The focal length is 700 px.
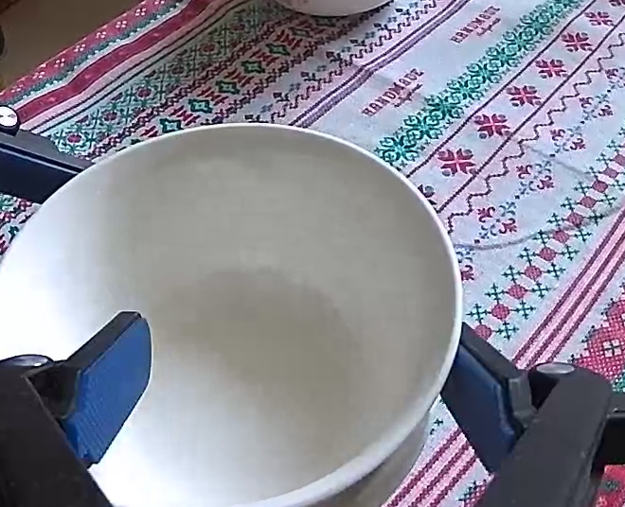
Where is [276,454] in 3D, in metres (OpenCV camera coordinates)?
(-0.008, 0.048, 0.163)

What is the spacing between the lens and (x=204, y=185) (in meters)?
0.18

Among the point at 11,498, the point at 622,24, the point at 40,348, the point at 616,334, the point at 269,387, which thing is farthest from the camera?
the point at 622,24

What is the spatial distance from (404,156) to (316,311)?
0.462 ft

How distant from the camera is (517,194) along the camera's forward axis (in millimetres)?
285

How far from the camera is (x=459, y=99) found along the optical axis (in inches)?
12.65

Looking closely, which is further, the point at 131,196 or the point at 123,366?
the point at 131,196

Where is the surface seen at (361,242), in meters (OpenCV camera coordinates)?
(0.012, -0.003, 0.172)

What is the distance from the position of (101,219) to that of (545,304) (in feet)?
0.53

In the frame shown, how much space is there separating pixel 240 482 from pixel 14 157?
102 millimetres

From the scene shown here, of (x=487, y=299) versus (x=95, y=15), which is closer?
(x=487, y=299)

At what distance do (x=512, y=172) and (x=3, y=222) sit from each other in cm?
22.4

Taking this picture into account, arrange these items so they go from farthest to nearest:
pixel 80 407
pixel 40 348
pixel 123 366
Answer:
pixel 40 348 → pixel 123 366 → pixel 80 407

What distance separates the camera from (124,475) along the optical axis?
0.15 metres

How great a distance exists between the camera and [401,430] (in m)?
0.13

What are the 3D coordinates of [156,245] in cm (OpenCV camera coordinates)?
(-4.0, -0.2, 17.8)

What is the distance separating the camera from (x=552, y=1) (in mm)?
367

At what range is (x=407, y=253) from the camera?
0.532ft

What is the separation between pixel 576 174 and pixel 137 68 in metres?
0.23

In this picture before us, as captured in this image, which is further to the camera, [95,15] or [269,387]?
[95,15]

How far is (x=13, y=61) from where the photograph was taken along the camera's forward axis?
1.27 meters

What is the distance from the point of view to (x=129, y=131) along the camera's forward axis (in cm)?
32.8
